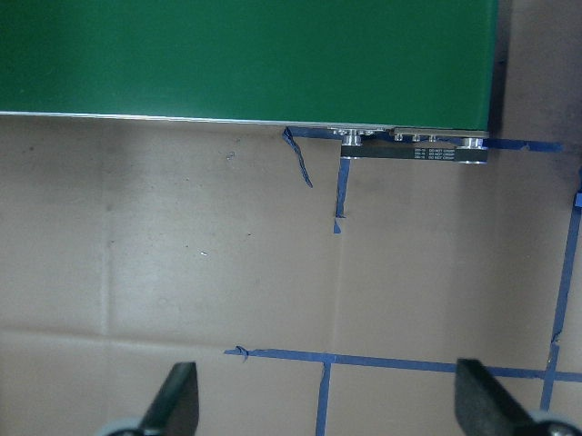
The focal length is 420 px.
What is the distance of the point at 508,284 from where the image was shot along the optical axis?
441 millimetres

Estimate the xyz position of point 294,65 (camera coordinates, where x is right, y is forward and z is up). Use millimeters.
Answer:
(1, 356, 128)

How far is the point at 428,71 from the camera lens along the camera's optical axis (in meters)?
0.352

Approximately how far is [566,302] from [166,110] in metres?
0.441

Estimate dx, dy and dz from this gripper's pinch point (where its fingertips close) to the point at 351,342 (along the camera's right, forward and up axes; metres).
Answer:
(0.052, 0.297, -0.078)

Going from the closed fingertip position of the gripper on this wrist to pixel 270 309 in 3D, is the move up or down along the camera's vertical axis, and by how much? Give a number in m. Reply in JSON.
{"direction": "down", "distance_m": 0.041}

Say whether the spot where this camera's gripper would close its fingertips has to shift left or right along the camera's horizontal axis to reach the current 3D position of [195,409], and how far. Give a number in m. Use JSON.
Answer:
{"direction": "left", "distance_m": 0.045}

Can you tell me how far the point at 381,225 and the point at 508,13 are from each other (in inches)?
9.42

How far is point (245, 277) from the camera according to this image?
0.454 m

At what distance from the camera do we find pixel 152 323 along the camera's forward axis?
1.528 feet

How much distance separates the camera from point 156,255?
45.5 centimetres

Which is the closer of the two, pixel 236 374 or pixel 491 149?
pixel 491 149

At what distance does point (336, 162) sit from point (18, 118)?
336 mm

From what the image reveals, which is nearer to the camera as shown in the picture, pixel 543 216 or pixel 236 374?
pixel 543 216

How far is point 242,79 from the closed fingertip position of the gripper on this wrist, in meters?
0.270

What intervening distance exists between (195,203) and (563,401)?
44.9cm

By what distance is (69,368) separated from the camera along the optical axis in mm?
477

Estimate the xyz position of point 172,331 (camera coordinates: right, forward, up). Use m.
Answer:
(-0.133, 0.466, -0.126)

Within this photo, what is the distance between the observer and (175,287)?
45.9 centimetres

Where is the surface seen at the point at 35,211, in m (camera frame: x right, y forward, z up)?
(-0.278, 0.455, 0.007)

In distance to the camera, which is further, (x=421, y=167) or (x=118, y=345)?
(x=118, y=345)

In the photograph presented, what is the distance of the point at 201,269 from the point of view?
455mm

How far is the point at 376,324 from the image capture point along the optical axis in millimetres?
453

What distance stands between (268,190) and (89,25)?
0.217 m

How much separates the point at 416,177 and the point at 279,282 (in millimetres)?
180
